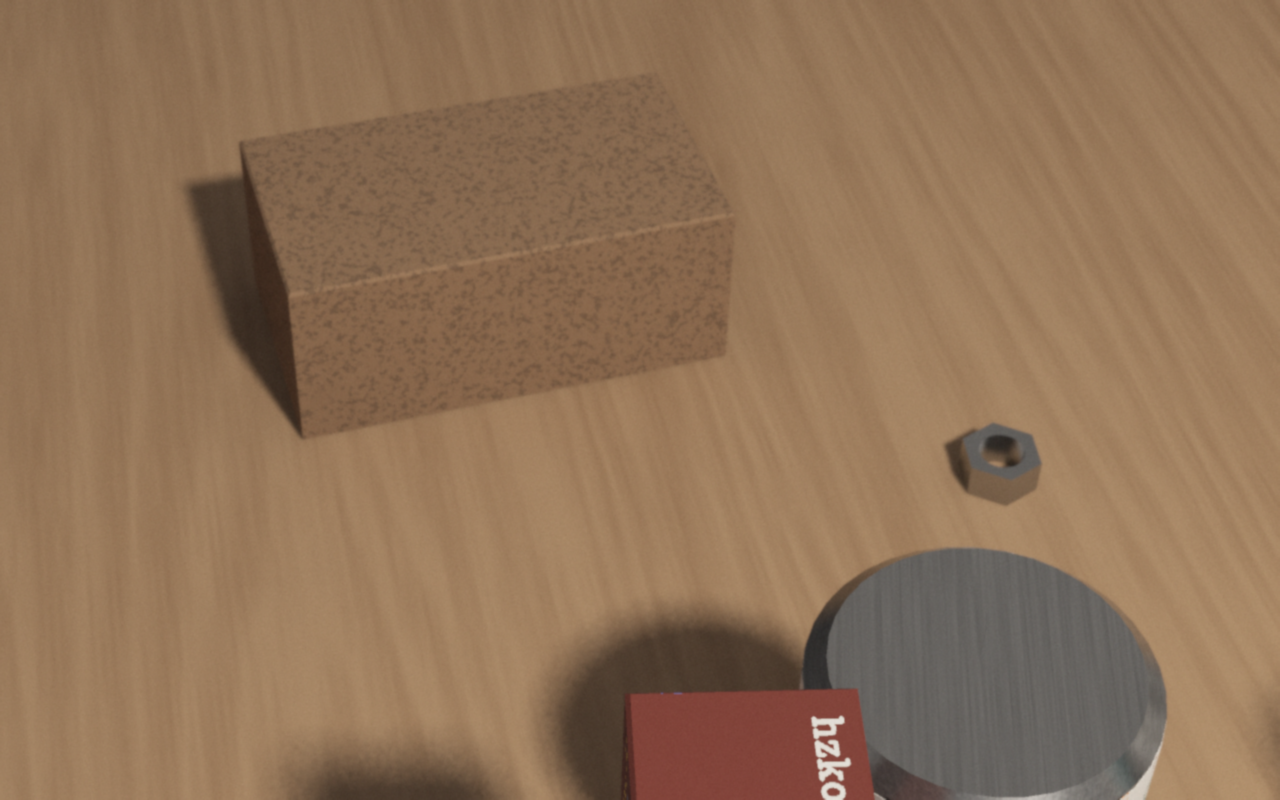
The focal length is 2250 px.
Work out how far the nut at (x=1003, y=451) is from the camera's viewpoint. Give it in centimeters.
61.4 cm.
Depth estimate for the spot at pixel (x=987, y=466), please. Give it in centimeters.
60.1 cm.
Work out whether the spot at pixel (x=906, y=672) or the spot at pixel (x=501, y=295) is the more distant one.
The spot at pixel (x=501, y=295).
Give the depth of the spot at pixel (x=180, y=777) relative to the camera. Give it in centimeters.
53.3 cm.
what depth is the spot at pixel (x=616, y=95) at
Give it in centimeters.
64.6 cm.
